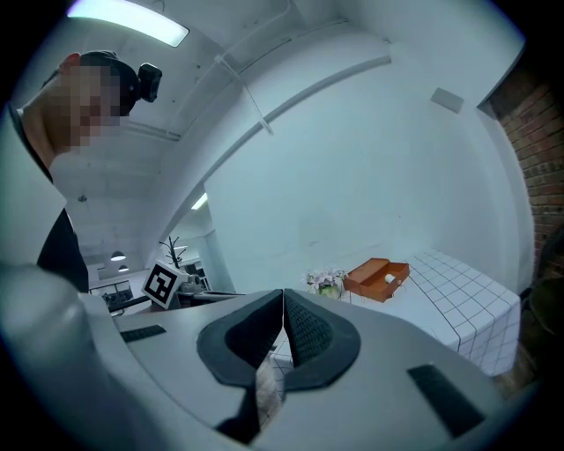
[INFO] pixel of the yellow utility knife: yellow utility knife not visible
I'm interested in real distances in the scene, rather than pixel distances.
[INFO] pixel <293, 241> distance from pixel <298, 263>: 17.1 cm
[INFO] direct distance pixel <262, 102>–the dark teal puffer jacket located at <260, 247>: not visible
[INFO] pixel <235, 142> depth value: 112.8 cm
